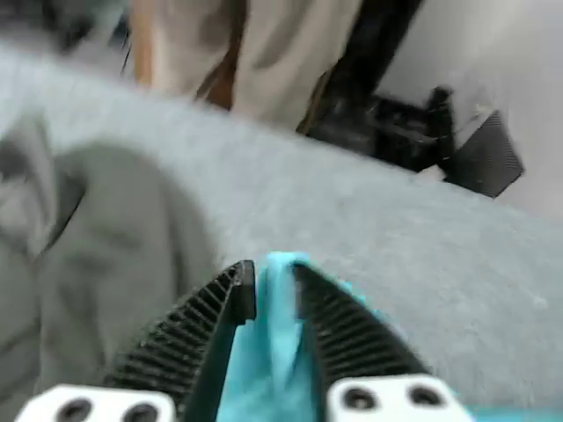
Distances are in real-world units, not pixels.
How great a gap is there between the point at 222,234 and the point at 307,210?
74 millimetres

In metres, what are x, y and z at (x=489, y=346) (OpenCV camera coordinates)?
(0.157, 0.102, 0.289)

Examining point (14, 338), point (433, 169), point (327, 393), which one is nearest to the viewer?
point (327, 393)

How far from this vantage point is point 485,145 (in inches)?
39.66

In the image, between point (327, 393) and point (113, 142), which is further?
point (113, 142)

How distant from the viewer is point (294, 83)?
0.63 m

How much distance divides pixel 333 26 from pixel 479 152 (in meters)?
0.64

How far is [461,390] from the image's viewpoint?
10.45 inches

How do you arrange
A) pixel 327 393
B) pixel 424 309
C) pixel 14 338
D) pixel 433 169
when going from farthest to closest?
pixel 433 169 → pixel 424 309 → pixel 14 338 → pixel 327 393

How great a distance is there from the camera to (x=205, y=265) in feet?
0.92

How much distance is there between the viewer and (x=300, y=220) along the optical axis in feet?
1.05

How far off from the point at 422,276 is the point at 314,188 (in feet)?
0.36

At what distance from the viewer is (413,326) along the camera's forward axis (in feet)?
0.94

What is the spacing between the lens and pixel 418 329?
0.940 ft

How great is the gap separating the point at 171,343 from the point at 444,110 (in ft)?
4.07

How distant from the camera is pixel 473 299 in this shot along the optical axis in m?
0.31

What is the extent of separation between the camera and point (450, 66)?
117.7 centimetres

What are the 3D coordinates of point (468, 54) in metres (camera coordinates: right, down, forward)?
(0.560, -0.428, 1.142)

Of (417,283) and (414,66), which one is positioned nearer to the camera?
(417,283)

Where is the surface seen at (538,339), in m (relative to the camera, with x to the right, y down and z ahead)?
(0.201, 0.101, 0.301)

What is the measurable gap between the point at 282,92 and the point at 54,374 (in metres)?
0.52

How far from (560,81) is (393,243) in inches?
30.29
